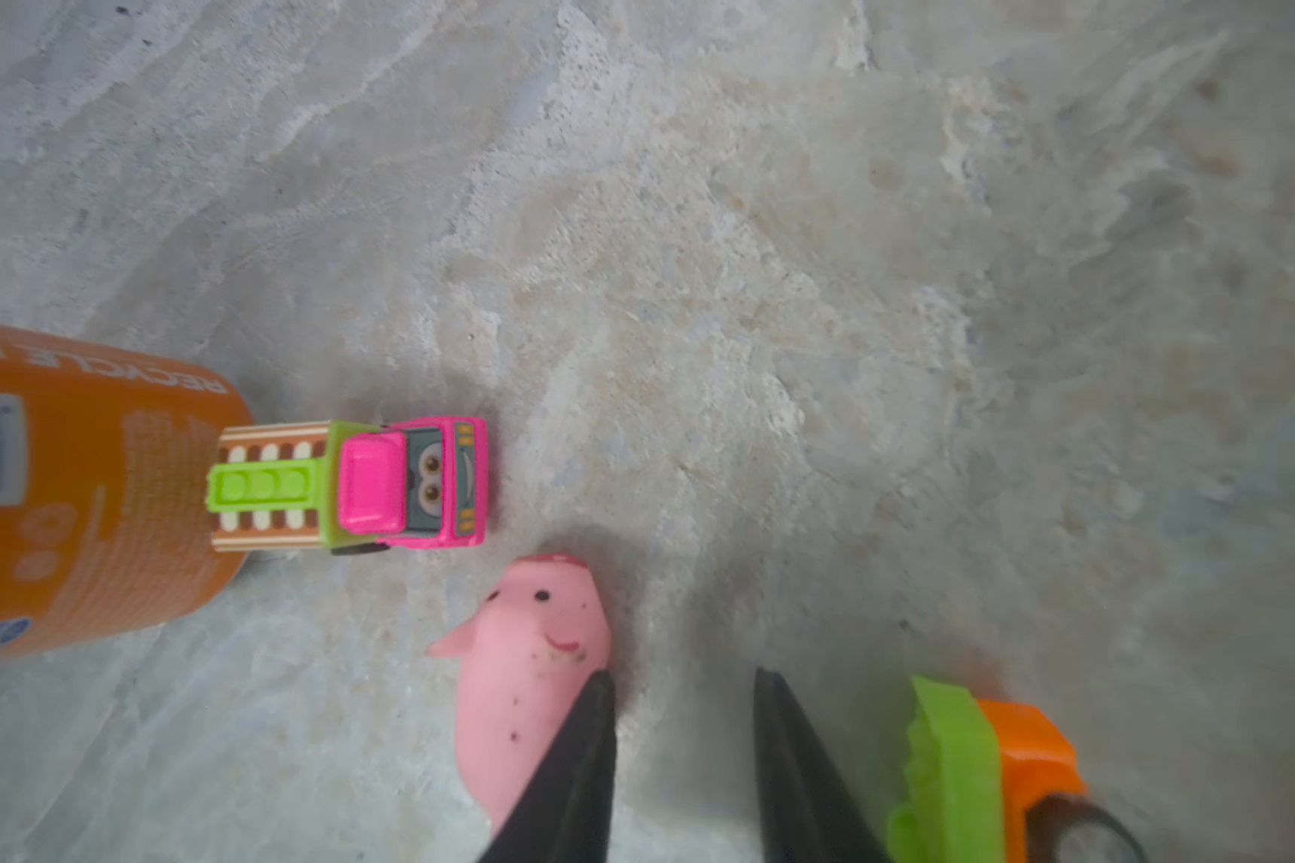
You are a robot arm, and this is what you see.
Determine the physical width of the pink-green truck at 352,483. Roughly is fine. To grasp the pink-green truck at 352,483, the gripper must open about 27 millimetres.
Of the orange-green truck at 985,773 and the pink-green truck at 352,483, which lies nearer to the camera? Of the orange-green truck at 985,773 and the pink-green truck at 352,483, the lower depth value goes to the orange-green truck.
What's the depth to the orange soda can at 102,491? Roughly is fine. From the viewpoint of this photo, the orange soda can at 102,491 is 103 millimetres away.
